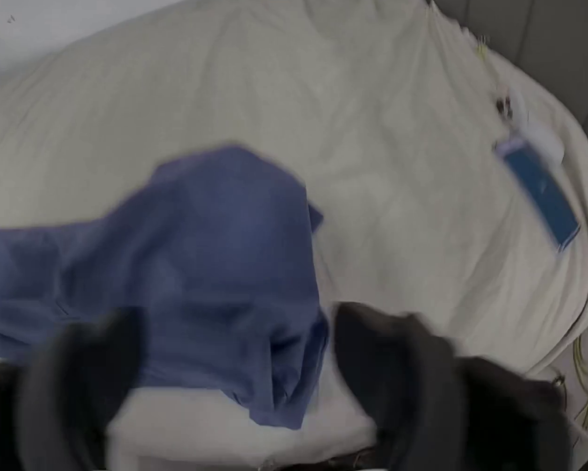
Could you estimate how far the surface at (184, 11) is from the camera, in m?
Roughly 0.532 meters
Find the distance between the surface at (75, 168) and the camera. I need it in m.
Roughly 0.263 meters
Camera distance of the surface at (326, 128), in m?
Roughly 0.280 meters
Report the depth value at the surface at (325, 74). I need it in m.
Roughly 0.323 meters
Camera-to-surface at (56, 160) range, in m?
Roughly 0.270 meters
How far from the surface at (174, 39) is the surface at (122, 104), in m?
Roughly 0.245 meters
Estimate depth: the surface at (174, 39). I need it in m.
Roughly 0.421 meters
